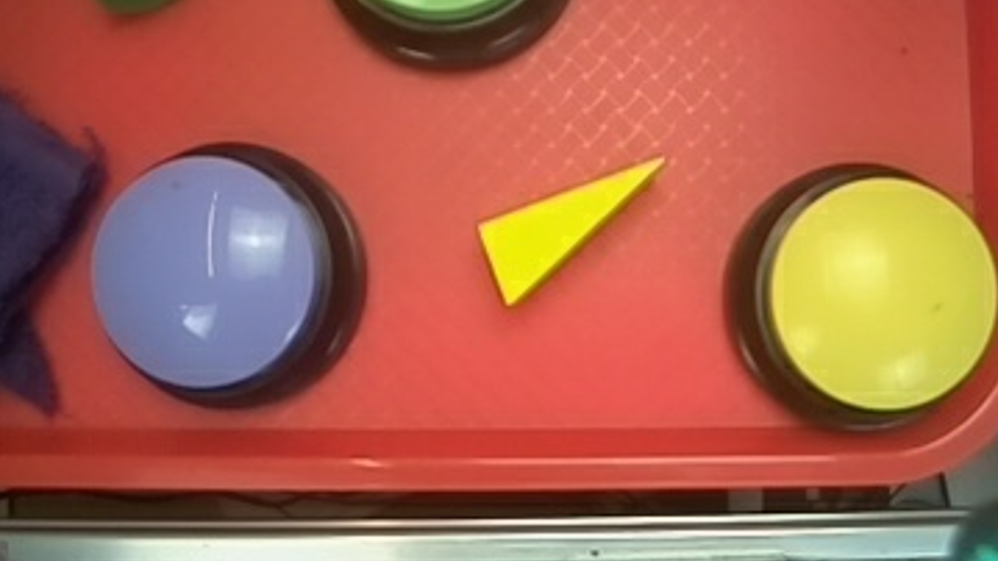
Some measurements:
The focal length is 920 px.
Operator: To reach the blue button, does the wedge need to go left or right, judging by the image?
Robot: Left
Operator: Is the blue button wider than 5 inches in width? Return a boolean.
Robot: False
